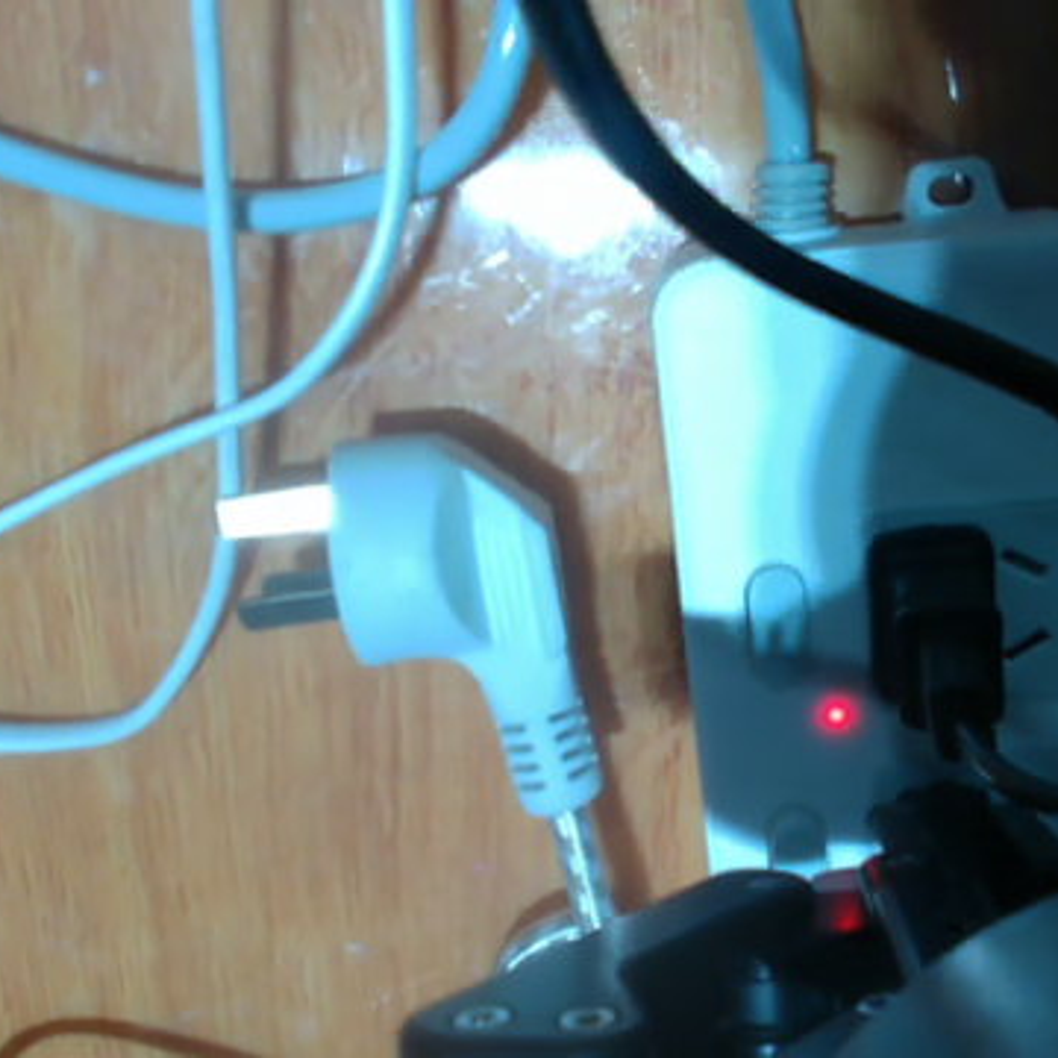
Tell me the distance from the viewpoint to the white plug at (436, 589).
20.3 centimeters
how long is the black plug at (927, 562)
3.4 centimeters
For a two-finger grasp, how wide is the black plug at (927, 562)?
1.9 centimeters
